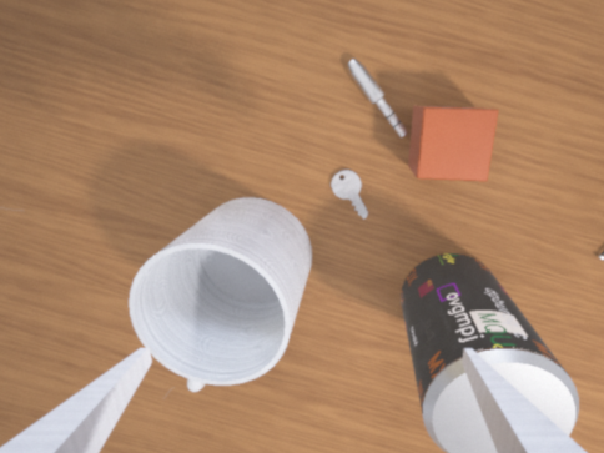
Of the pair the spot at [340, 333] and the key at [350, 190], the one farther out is the spot at [340, 333].
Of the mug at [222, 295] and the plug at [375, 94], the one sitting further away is the mug.
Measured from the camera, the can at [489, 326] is seventeen centimetres away.
